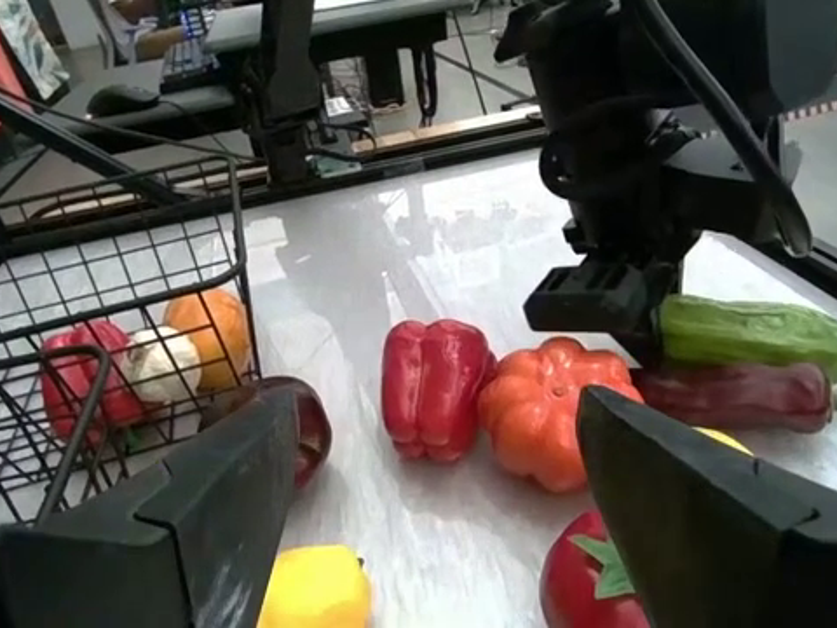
**Question:** If I'm looking into the lens and want the cucumber moved next to the red pepper near (438, 358), do I move it to my right or left?
**Answer:** Right

**Question:** To grab the cucumber, should the gripper head left or right in the camera's view?
**Answer:** Right

